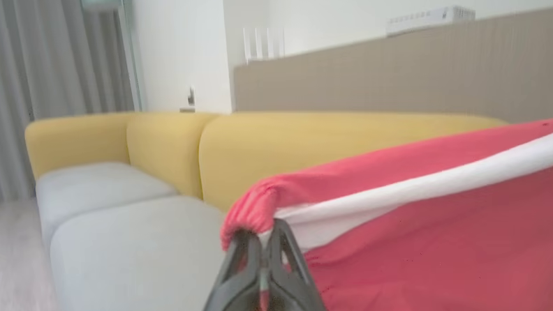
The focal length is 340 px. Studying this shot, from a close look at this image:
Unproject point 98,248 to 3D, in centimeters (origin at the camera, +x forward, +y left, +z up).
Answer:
(91.1, 49.9, -26.0)

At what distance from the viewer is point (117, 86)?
3259mm

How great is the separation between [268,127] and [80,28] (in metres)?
2.74

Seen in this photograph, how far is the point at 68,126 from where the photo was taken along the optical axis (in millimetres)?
2270

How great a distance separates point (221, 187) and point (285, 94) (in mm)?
467

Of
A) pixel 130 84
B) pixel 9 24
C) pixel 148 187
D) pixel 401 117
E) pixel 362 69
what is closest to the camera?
pixel 401 117

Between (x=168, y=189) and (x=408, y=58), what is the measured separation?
3.760 ft

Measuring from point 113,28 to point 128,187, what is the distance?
2220 mm

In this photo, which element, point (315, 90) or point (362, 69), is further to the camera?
point (315, 90)

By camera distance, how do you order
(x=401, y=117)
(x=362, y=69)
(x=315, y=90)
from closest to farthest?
1. (x=401, y=117)
2. (x=362, y=69)
3. (x=315, y=90)

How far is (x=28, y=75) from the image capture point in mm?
2814

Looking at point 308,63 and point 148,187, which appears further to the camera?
point 148,187

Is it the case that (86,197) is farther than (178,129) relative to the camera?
No

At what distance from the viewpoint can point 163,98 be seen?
2.60 m

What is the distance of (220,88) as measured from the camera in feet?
6.06

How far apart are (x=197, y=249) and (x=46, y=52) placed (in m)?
2.87

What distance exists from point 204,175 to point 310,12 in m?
0.89

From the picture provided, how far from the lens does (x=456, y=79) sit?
0.90 m

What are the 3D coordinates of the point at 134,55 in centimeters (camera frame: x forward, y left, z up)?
(302.4, 122.1, 85.5)

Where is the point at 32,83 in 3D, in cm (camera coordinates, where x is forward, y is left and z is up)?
(283.5, 203.2, 60.6)

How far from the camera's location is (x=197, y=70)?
205.7cm

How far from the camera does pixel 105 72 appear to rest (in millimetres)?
3185

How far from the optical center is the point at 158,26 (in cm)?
244.5
